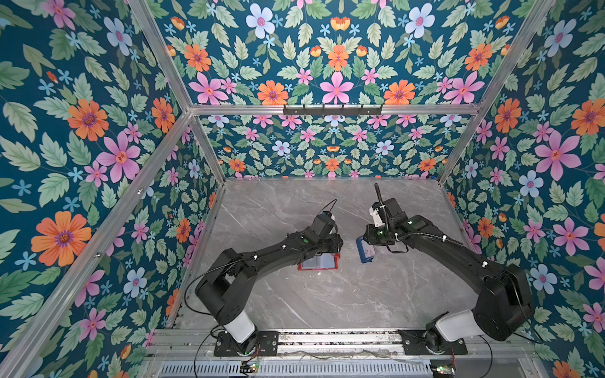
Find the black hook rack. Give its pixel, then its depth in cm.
(286, 111), 93.4 cm
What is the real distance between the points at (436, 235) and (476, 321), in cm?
18.8
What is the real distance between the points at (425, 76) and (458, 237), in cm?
67.6
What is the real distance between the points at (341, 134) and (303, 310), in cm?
75.7
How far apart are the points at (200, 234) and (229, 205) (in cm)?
18.4
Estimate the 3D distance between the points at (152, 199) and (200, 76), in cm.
48.2
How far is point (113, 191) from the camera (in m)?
0.64
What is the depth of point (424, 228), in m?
0.59
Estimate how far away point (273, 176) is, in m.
1.27
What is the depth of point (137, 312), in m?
0.73
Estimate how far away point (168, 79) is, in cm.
84.0
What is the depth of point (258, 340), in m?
0.76
